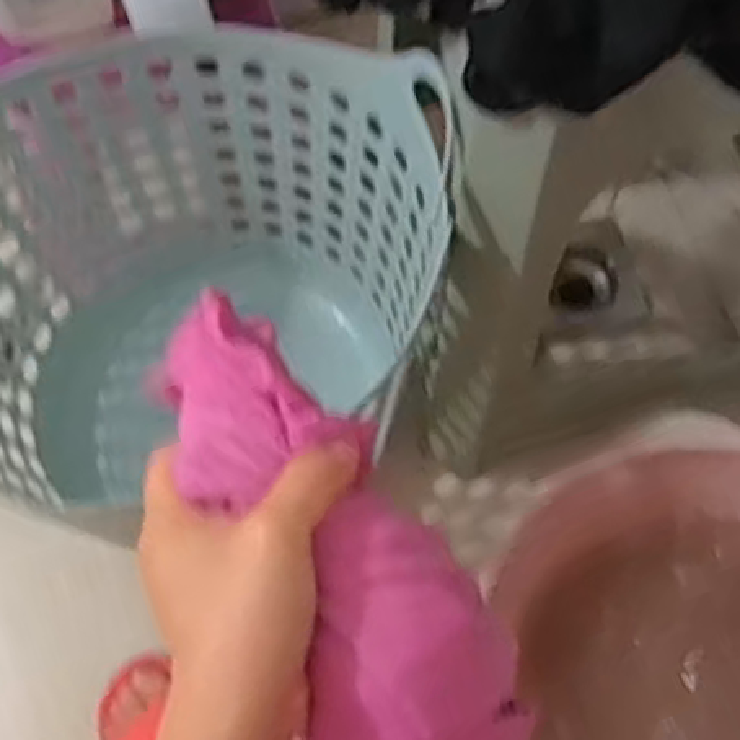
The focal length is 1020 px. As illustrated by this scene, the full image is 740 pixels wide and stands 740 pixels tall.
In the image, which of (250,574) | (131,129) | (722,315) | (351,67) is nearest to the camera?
(250,574)

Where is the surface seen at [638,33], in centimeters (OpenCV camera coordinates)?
(12.0, -15.0, 44.7)

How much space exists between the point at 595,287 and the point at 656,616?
0.373 m

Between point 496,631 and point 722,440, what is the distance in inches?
19.05

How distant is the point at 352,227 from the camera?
93.1 centimetres

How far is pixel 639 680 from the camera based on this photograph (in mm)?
828

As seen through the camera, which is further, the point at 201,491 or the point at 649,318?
the point at 649,318

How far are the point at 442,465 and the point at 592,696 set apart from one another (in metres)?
0.253

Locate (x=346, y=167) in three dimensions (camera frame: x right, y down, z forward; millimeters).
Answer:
(-19, -171, 867)

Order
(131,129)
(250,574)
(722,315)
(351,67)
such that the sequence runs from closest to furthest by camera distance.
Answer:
1. (250,574)
2. (351,67)
3. (131,129)
4. (722,315)

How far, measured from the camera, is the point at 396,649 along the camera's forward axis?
14.81 inches

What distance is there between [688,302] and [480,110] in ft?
1.706

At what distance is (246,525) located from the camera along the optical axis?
0.381 m

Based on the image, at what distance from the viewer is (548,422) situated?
3.010 ft

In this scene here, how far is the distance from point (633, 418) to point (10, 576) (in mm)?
569

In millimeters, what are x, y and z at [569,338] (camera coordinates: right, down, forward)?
(206, -33, 1039)

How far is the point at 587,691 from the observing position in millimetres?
822

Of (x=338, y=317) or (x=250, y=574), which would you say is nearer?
(x=250, y=574)

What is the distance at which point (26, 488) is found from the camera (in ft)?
2.811

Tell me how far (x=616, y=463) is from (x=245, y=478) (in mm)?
530

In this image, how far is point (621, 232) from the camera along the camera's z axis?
3.596ft

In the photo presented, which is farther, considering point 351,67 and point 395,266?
point 395,266

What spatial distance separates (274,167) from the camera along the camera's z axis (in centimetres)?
91.5
